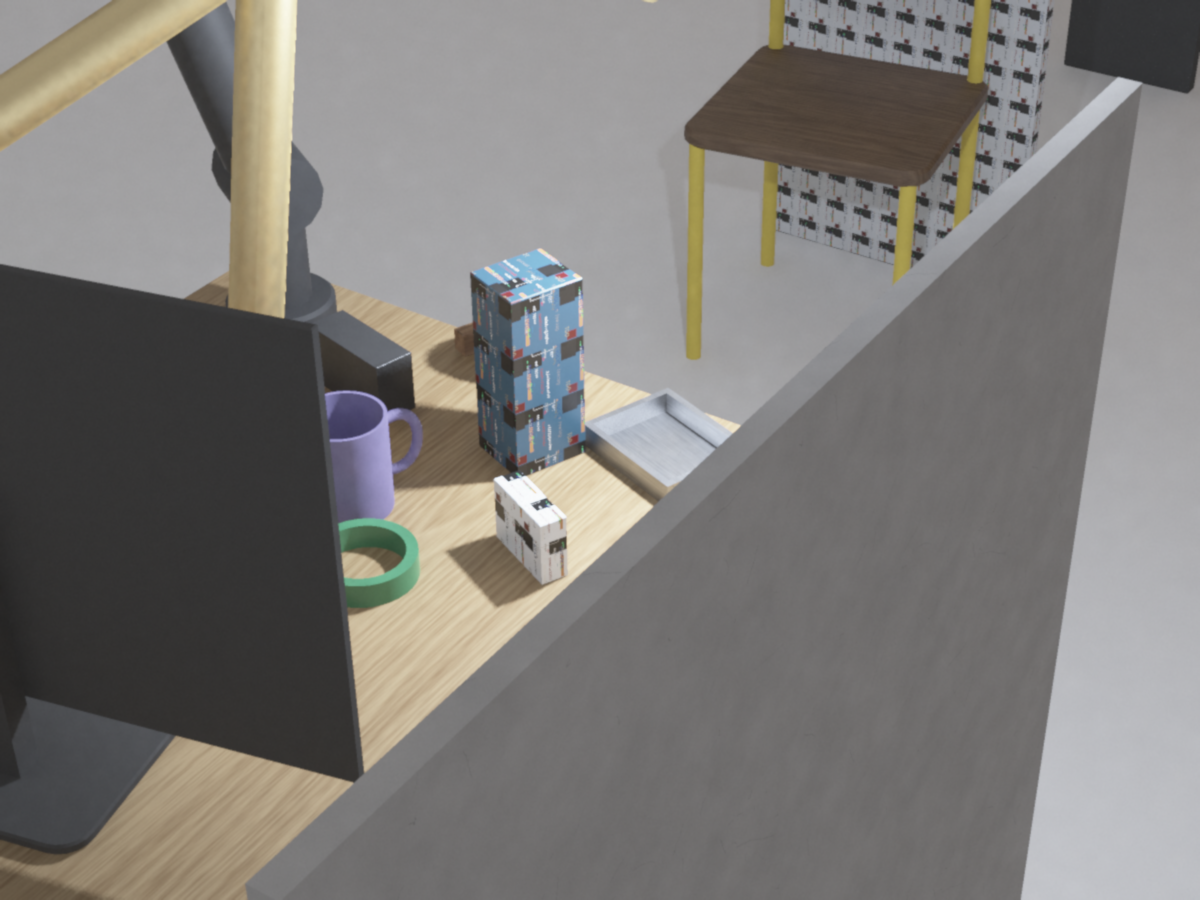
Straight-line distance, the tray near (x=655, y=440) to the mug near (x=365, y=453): 0.30 m.
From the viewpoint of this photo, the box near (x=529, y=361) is 1.85 m away.
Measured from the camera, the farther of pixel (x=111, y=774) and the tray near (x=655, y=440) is the tray near (x=655, y=440).
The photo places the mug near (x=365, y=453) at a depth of 1.81 m.
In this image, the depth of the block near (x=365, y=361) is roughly 1.97 m.
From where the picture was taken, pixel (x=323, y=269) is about 4.07 m away.
